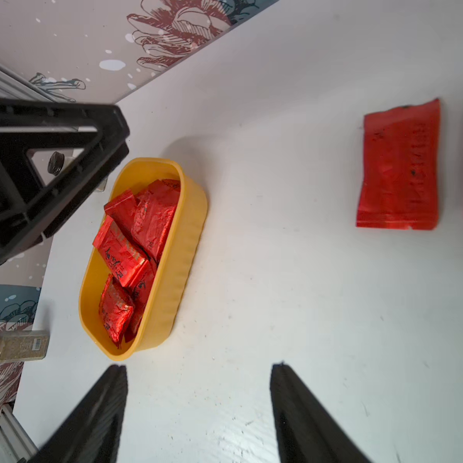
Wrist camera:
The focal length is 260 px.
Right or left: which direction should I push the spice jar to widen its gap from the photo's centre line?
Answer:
Left.
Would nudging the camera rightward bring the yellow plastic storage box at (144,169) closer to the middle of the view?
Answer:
No.
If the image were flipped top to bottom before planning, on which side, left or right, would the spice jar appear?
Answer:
Left.
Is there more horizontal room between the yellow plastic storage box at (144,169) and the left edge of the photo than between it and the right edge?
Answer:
No.
